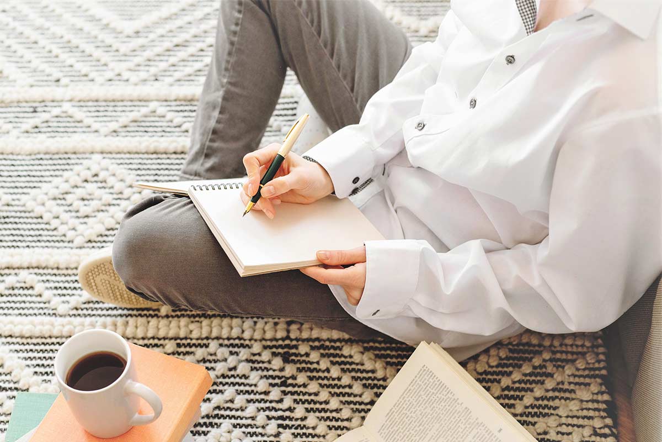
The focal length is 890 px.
Q1. Give me the longest visible dimension of the pen at [278, 158]. I need it in mm.
A1. 130

Q2. Guess how far the pen at [278, 158] is from the lens. I need it in mm.
A2. 960

